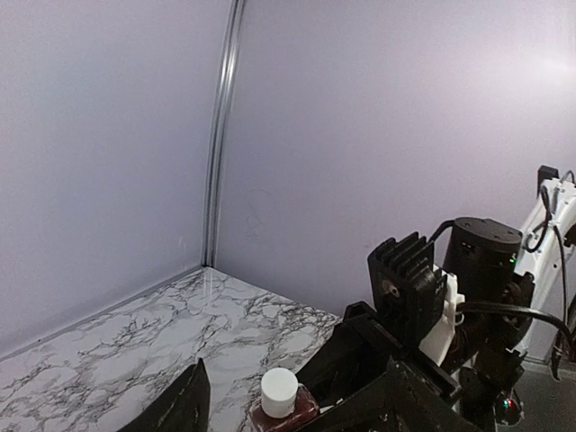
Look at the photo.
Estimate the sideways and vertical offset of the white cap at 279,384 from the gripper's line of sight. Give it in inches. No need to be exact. Left 0 in, down 1 in
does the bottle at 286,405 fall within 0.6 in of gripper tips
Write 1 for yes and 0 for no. 0
